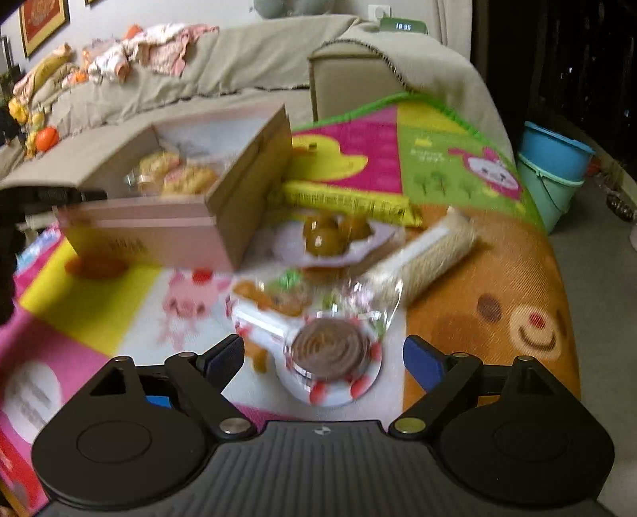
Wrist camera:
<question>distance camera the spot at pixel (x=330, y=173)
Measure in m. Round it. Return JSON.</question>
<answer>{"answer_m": 0.32}</answer>
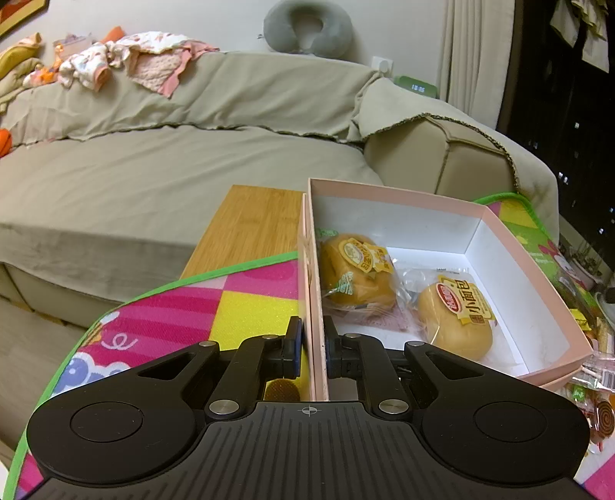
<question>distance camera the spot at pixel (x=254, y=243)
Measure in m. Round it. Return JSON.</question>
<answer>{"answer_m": 0.29}</answer>
